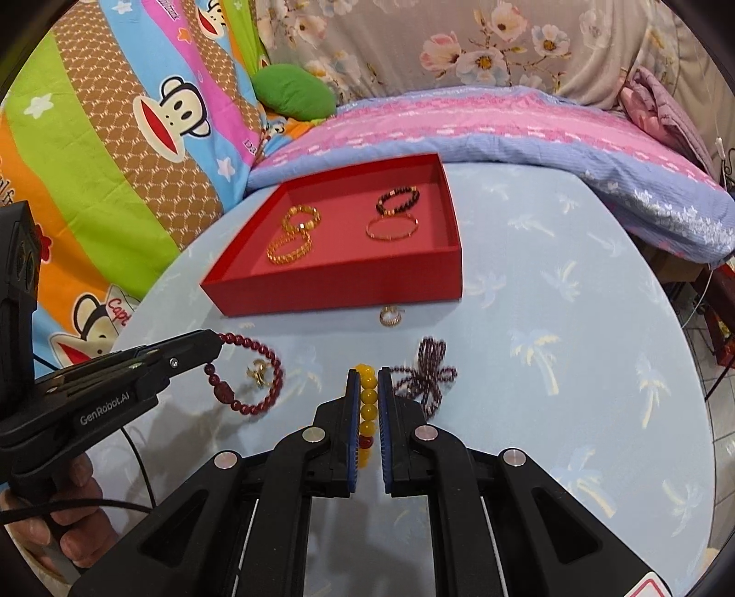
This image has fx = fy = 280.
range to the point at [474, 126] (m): 0.492
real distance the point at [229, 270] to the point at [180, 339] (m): 0.174
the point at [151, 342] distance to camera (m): 0.290
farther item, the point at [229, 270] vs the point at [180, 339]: point at [229, 270]
